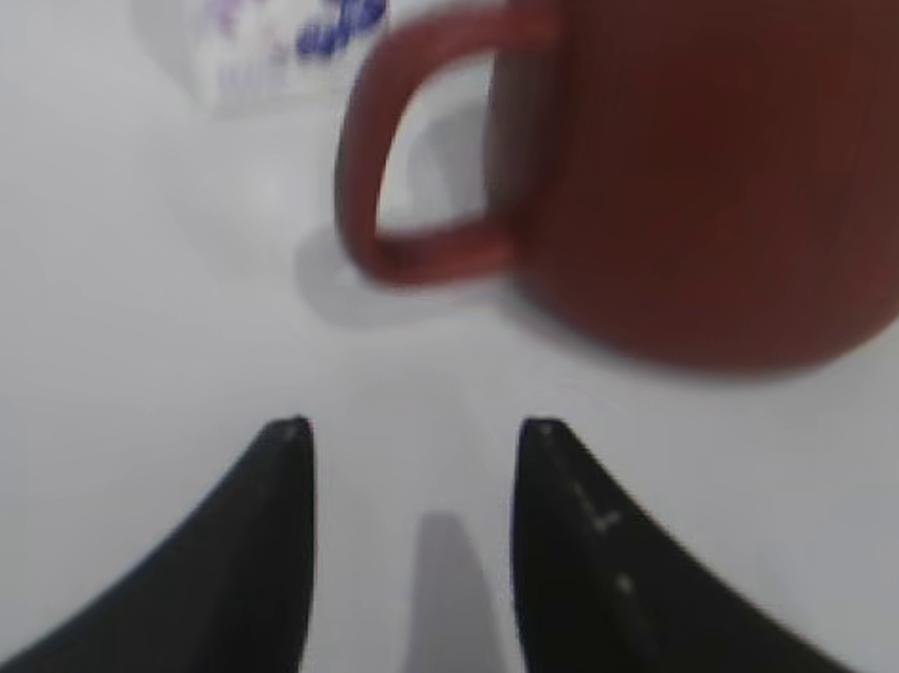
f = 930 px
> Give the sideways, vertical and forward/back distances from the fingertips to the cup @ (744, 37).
right: 48 mm, up: 51 mm, forward: 35 mm
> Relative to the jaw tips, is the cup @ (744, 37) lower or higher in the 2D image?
higher
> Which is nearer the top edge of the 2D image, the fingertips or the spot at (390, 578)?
the fingertips
